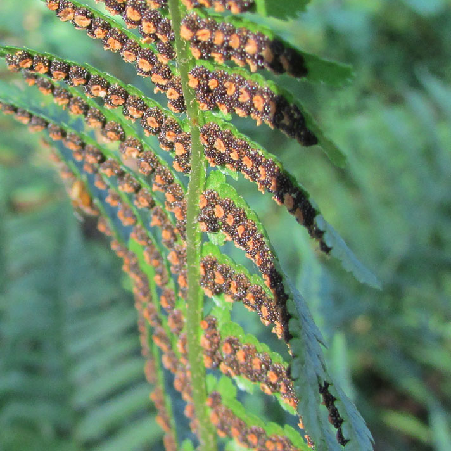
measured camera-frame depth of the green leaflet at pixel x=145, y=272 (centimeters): 7.3
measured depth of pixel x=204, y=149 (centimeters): 6.2
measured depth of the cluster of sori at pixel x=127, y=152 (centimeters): 7.0
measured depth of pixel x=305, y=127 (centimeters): 5.9
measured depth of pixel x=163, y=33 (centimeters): 6.1
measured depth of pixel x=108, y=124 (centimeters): 7.0
